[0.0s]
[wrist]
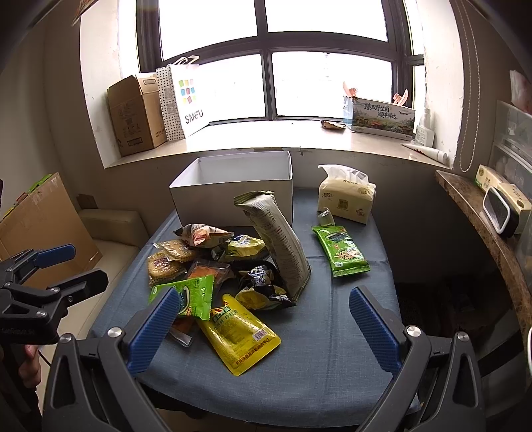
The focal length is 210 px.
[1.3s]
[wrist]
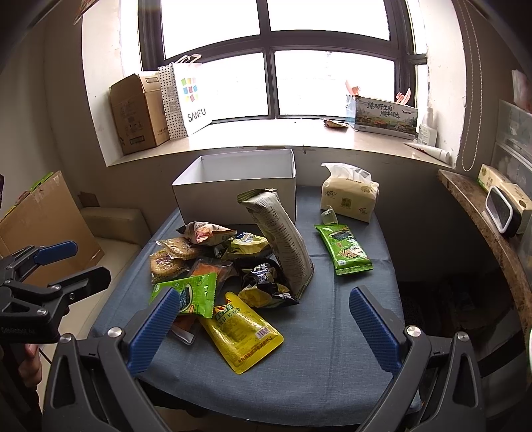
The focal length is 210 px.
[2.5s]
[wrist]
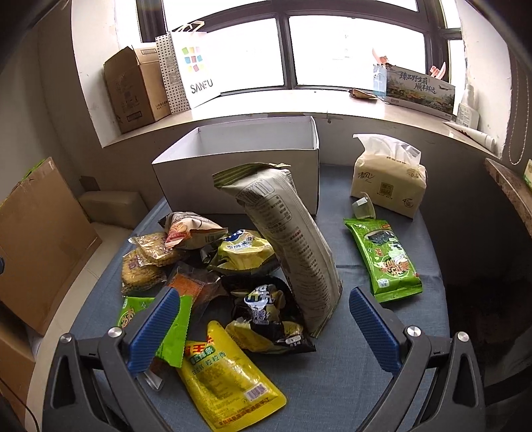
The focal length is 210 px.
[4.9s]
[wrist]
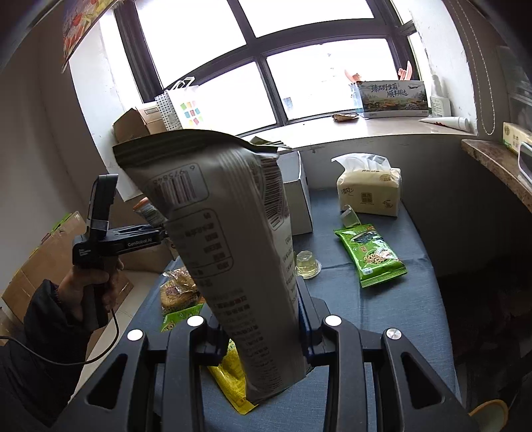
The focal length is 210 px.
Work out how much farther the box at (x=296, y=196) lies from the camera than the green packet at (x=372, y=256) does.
The camera's distance to the box at (x=296, y=196) is greater than its distance to the green packet at (x=372, y=256) by 8.7 cm.
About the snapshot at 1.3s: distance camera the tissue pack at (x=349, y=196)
The photo places the tissue pack at (x=349, y=196) at a depth of 44.9 cm.
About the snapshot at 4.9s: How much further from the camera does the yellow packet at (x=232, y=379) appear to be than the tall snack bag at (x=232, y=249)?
The depth gap between the tall snack bag at (x=232, y=249) and the farther yellow packet at (x=232, y=379) is 14.8 cm.
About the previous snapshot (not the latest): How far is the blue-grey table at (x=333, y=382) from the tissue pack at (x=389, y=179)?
The vector from the blue-grey table at (x=333, y=382) to the tissue pack at (x=389, y=179) has a length of 31.0 cm.
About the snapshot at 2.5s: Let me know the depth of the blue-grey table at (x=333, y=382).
Seen from the camera, the blue-grey table at (x=333, y=382) lies at a depth of 15.9 cm.
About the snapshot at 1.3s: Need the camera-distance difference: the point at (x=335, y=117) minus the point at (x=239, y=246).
The depth of the point at (x=335, y=117) exceeds that of the point at (x=239, y=246) by 58.2 cm.
